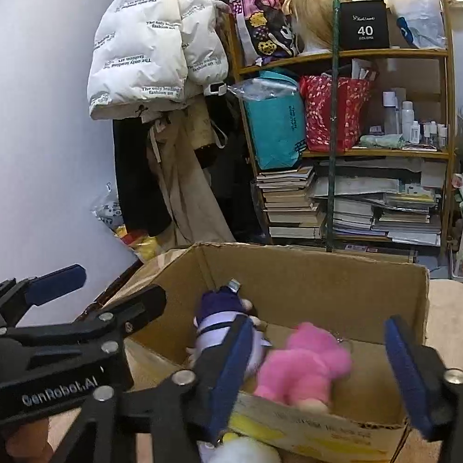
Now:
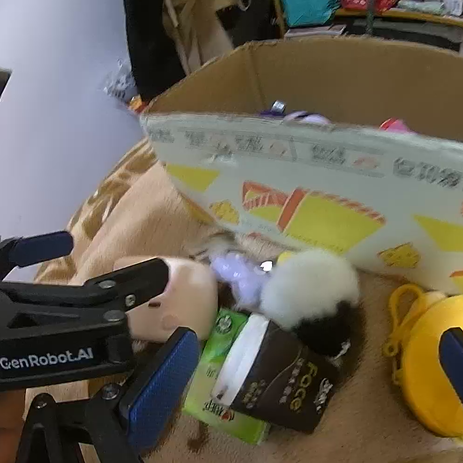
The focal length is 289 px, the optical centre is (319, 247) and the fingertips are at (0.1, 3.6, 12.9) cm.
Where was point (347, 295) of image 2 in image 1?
out of view
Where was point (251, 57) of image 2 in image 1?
[202, 254]
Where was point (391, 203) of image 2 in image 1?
[285, 428]
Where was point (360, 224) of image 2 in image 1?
[271, 432]
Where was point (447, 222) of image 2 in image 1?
[329, 440]
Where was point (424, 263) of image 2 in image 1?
[326, 455]
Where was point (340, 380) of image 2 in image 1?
out of view
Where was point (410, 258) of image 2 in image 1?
[313, 451]
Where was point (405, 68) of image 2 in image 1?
[325, 278]
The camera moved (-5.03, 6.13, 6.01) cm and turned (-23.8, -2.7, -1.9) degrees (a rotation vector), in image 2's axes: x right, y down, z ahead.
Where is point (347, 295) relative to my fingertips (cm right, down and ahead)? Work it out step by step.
In image 1: out of view, so can't triangulate
Depth by eye ≈ 16.1 cm
Right of the camera = (x − centre x) × depth / focal length = (347 − 319) × 16.1 / 289 = 1.6 cm
Down from the camera = (y − centre y) × depth / focal length = (295 − 247) × 16.1 / 289 = 2.7 cm
From the fingertips = (right, down, depth) − fingertips = (1.6, 2.7, 16.1) − (0.1, 3.6, 12.9) = (1.5, -0.9, 3.2) cm
Between the fingers? no
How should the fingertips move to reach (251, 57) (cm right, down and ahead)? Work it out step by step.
In image 1: (202, 254)
Lens distortion: too large to triangulate
Depth by eye ≈ 22.7 cm
Right of the camera ≈ -6.5 cm
Down from the camera ≈ -18.2 cm
From the fingertips = (right, down, depth) − fingertips = (-6.5, -18.2, 22.7) − (0.1, 3.6, 12.9) = (-6.6, -21.8, 9.8) cm
Between the fingers? no
